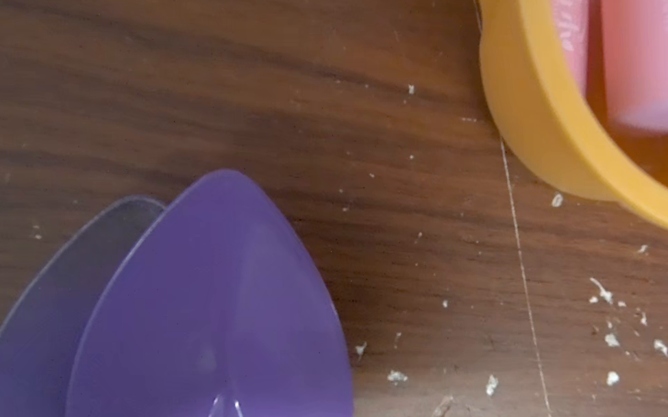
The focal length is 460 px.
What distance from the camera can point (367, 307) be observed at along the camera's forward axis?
0.147m

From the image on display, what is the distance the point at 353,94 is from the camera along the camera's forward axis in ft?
0.479

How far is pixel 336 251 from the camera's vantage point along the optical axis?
147 mm

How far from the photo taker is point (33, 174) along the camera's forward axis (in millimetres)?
150

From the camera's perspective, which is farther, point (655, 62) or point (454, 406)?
point (454, 406)

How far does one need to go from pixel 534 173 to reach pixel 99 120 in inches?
5.10

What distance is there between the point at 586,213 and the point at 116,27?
6.02 inches

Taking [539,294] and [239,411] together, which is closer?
[239,411]

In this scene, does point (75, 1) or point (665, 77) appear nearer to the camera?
point (665, 77)

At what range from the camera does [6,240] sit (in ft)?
0.494

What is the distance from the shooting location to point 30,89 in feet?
0.490

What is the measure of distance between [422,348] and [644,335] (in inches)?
3.19

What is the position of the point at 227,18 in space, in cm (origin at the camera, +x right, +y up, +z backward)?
(-2.9, 5.2, -14.7)

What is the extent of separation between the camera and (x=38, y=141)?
0.491 feet

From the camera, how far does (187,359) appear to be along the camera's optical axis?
0.386 ft

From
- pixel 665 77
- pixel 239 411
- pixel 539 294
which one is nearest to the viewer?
pixel 665 77

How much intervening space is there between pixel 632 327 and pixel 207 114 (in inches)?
6.11

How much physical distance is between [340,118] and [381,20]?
3.1cm

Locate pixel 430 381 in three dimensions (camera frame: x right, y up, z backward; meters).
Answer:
(0.033, -0.054, -0.147)

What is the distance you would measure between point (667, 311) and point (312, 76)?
0.471 feet

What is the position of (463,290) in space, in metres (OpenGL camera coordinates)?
(0.043, -0.026, -0.146)

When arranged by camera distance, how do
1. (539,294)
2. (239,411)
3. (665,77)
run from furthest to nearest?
(539,294), (239,411), (665,77)

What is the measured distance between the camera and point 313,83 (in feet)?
0.480
